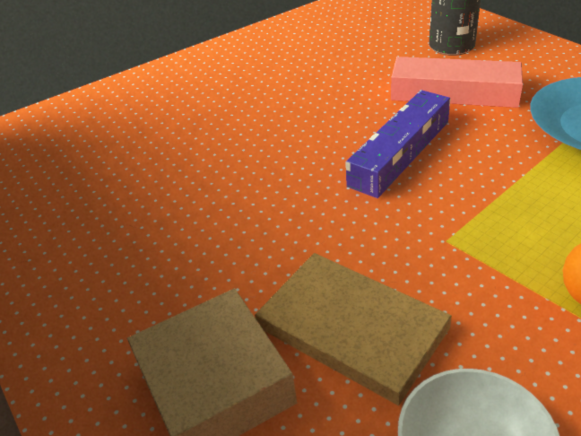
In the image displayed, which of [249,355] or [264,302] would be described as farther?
[264,302]

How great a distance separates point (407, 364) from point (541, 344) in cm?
12.9

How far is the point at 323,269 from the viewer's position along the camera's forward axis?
0.600m

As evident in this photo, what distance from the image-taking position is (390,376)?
1.642ft

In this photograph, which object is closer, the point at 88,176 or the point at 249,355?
the point at 249,355

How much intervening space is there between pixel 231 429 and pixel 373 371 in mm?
125

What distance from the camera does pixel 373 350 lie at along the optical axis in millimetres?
522

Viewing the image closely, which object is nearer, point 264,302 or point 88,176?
point 264,302

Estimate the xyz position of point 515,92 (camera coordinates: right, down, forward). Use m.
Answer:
(0.306, -0.170, 0.809)

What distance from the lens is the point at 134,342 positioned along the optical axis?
521 millimetres

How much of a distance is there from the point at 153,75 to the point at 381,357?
25.87 inches

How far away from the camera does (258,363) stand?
1.615 feet

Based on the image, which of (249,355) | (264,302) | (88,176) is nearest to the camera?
(249,355)

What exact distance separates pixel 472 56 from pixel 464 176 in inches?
12.22

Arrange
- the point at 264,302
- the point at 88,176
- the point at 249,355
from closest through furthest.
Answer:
1. the point at 249,355
2. the point at 264,302
3. the point at 88,176

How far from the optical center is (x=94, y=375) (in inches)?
21.82

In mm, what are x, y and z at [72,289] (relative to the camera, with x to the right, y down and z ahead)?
(-228, 75, 639)

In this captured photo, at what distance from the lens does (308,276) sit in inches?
23.39

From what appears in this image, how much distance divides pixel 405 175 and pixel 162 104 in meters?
0.396

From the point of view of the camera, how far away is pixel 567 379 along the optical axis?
0.504m

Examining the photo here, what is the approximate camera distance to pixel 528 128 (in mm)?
784

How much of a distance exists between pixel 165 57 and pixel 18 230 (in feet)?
1.427

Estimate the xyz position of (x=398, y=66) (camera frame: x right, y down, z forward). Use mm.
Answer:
(155, -216, 860)
